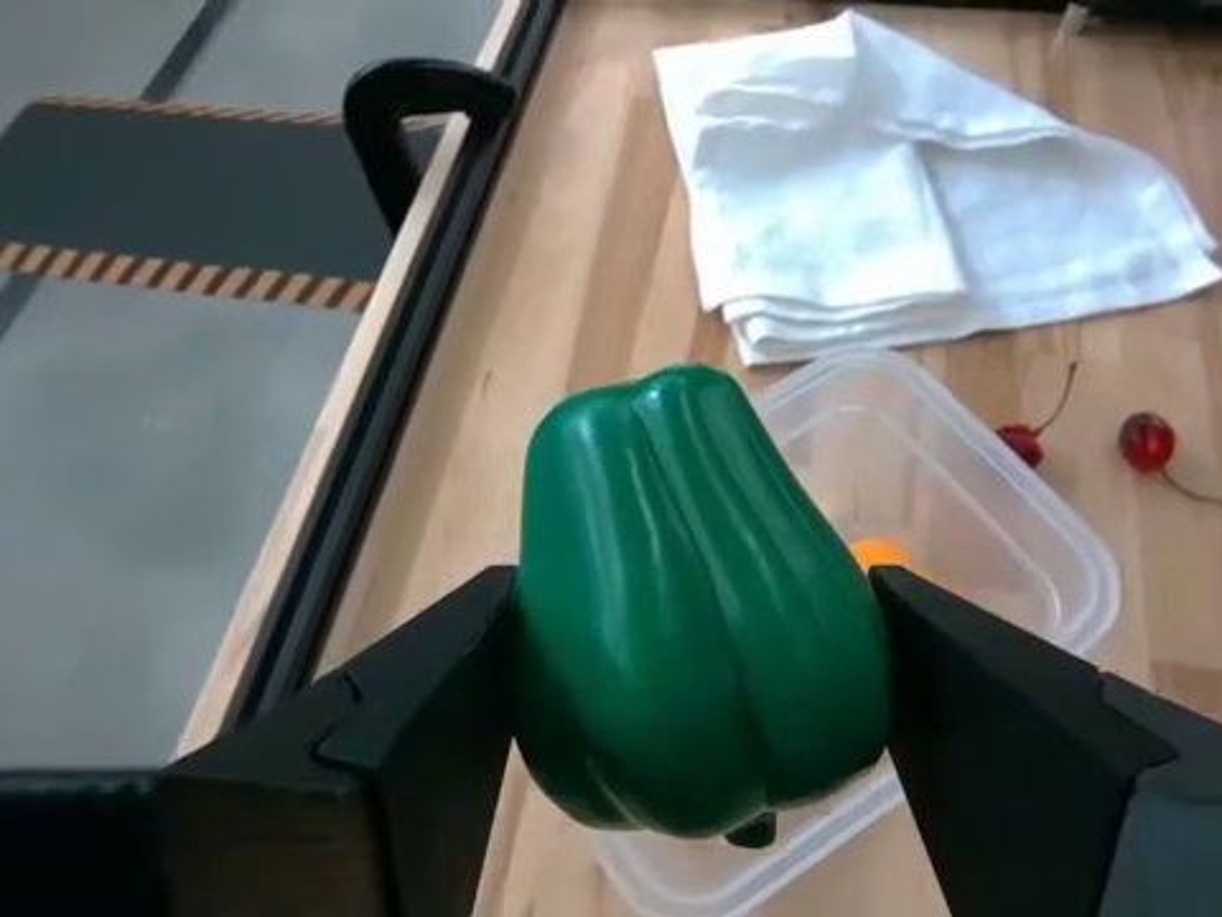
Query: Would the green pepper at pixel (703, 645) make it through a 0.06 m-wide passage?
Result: yes
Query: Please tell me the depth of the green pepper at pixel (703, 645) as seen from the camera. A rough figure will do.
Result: about 8 cm
